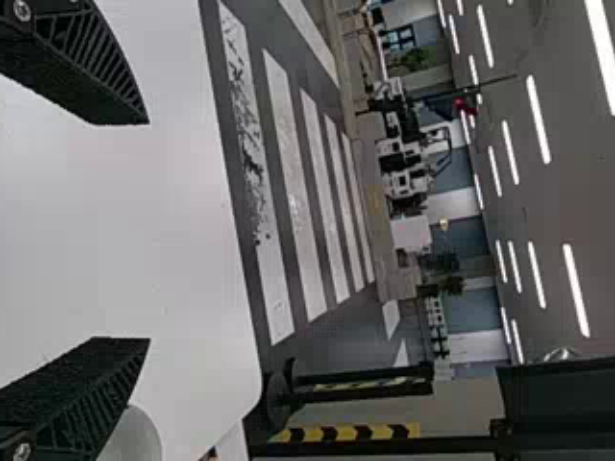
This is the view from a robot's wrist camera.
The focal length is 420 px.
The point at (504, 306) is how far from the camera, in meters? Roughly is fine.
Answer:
12.8 m.
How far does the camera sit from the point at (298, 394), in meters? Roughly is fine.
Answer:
2.3 m.
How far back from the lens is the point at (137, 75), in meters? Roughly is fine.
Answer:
0.5 m.
